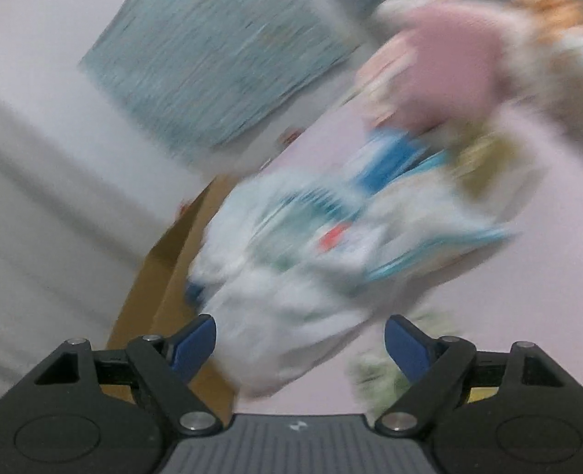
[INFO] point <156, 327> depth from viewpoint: 33 cm
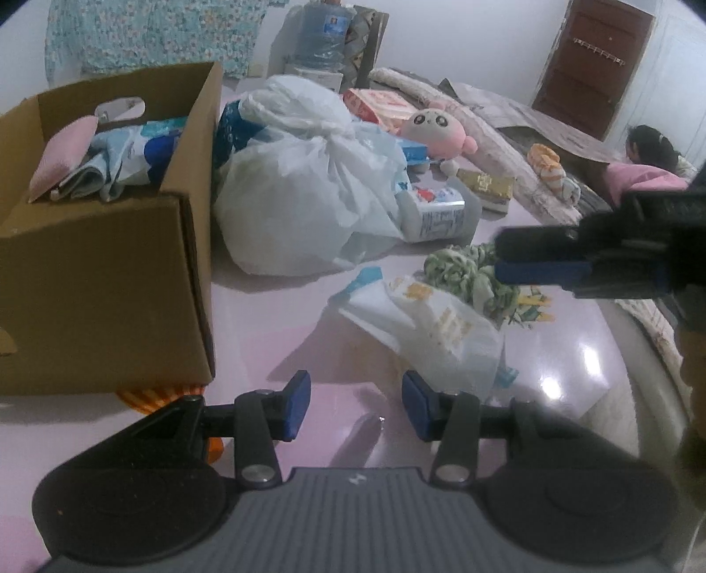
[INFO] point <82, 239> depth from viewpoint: 8 cm
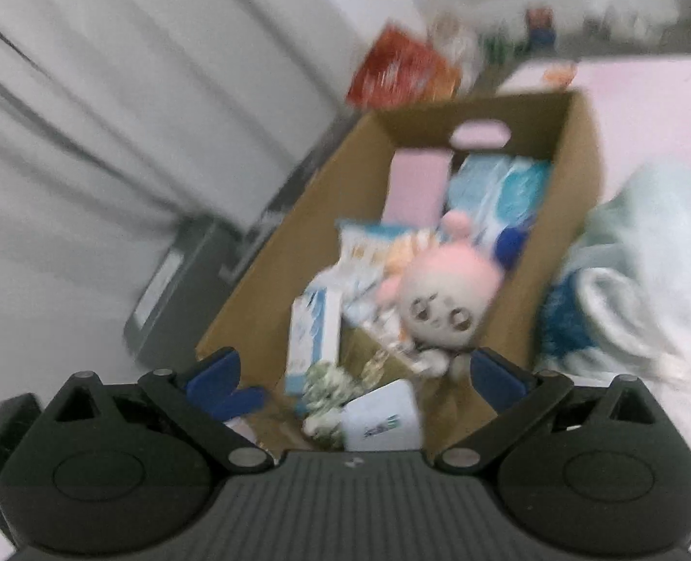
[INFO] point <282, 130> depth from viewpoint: 154 cm
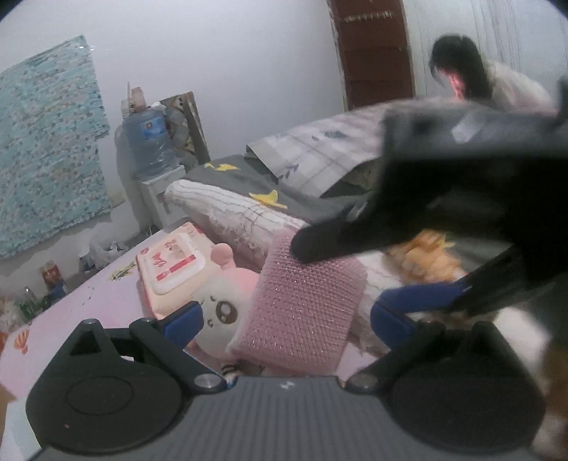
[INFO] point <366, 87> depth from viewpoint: 230 cm
